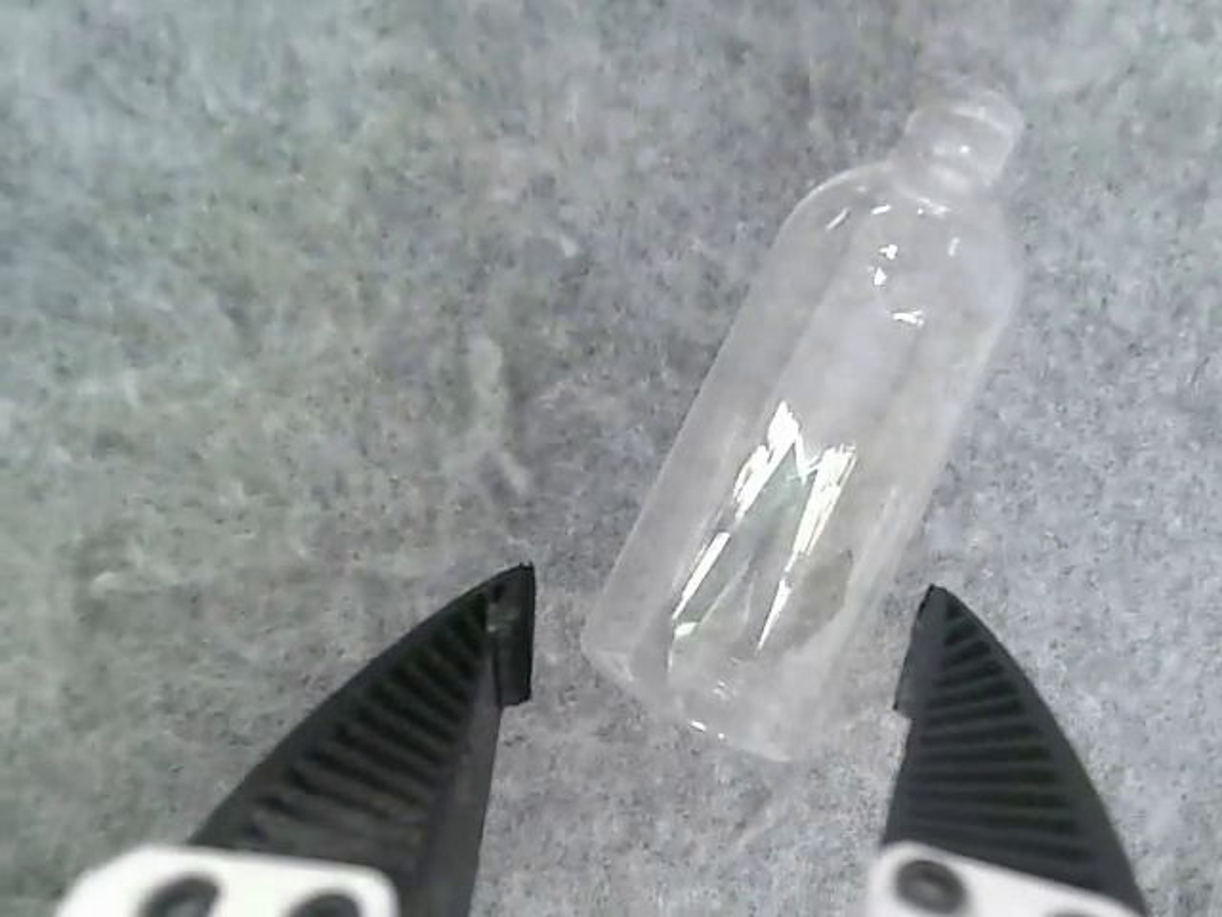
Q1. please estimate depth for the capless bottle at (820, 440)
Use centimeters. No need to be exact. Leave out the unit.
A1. 17

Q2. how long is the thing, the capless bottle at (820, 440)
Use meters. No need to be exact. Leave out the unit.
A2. 0.14

